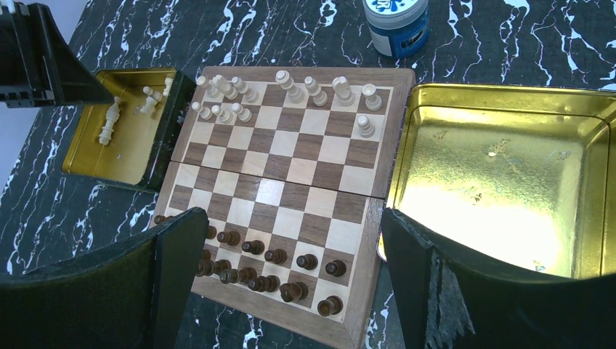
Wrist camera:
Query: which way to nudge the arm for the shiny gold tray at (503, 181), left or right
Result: Right
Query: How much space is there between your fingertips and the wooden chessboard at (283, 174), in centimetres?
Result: About 20.4 centimetres
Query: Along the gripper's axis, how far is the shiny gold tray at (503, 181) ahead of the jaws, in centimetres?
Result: About 9.9 centimetres
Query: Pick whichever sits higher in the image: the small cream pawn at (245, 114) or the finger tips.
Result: The small cream pawn at (245, 114)
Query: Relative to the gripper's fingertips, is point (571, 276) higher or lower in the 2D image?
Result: Lower
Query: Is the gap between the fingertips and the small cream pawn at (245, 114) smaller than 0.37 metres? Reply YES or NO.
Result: YES
